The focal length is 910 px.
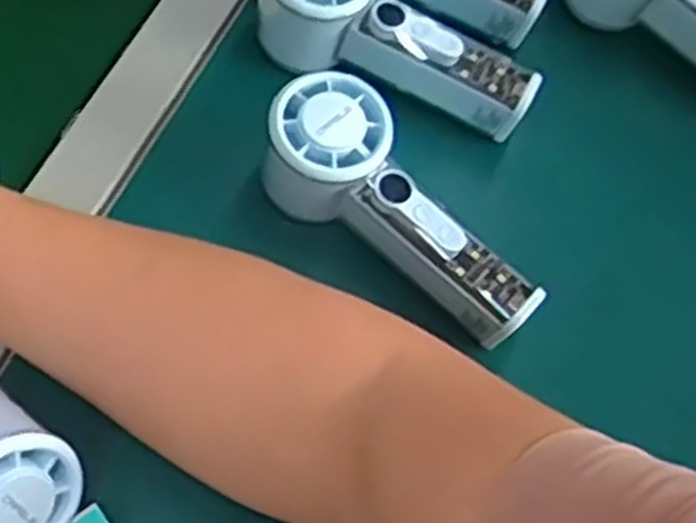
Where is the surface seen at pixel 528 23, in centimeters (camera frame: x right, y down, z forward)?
(9.5, -12.7, 50.2)

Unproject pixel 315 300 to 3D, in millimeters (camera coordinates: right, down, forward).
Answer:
(-14, 16, 369)

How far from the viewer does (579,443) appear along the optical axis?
1.029 feet

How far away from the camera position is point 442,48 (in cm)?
47.1

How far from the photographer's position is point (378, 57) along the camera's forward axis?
479mm

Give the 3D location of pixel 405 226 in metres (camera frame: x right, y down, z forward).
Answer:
(0.025, -0.016, 0.425)

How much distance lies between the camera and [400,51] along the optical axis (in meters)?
0.469

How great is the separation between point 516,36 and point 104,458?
1.030 ft

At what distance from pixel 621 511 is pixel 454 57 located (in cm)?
26.4

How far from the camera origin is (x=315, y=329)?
0.353 m

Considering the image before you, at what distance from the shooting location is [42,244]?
1.211ft

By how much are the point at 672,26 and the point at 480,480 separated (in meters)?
0.320

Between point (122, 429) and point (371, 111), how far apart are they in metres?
0.183

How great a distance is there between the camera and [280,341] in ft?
1.149

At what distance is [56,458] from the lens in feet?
1.139

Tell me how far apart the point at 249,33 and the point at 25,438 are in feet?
0.852

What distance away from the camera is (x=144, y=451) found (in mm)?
389
